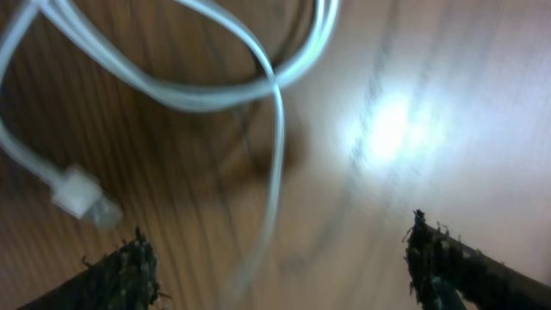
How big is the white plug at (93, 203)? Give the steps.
Real size: about 2.9 cm
Edge pixels: (60, 182), (119, 219)
Size in pixels = sqrt((119 - 60)^2 + (219 - 182)^2) = 70 px
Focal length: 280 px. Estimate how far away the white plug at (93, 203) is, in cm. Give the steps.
Depth = focal length * real size / size in pixels = 280 * 2.9 / 70 = 11.6 cm
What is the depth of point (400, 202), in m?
0.15
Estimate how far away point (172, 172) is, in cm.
12.4
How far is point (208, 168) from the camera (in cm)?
12.6
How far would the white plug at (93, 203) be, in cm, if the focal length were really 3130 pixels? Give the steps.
Depth = focal length * real size / size in pixels = 3130 * 2.9 / 70 = 129.7 cm
